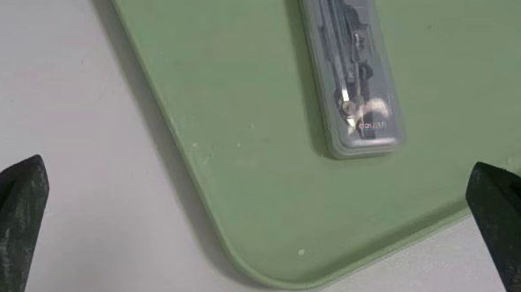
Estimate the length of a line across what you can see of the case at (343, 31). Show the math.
True span ≈ 3.7 cm
Edge pixels: (307, 38), (378, 25)
Apparent span = √((378 - 307)² + (38 - 25)²) = 72 px
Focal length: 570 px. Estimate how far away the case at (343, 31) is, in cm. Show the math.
Distance from the camera = focal length · true span / apparent span = 570 · 3.7 / 72 = 29.3 cm
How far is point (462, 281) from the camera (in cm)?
26.9
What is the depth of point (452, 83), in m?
0.292
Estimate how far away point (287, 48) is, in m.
0.280
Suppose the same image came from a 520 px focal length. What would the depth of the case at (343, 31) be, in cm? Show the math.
Distance from the camera = focal length · true span / apparent span = 520 · 3.7 / 72 = 26.7 cm
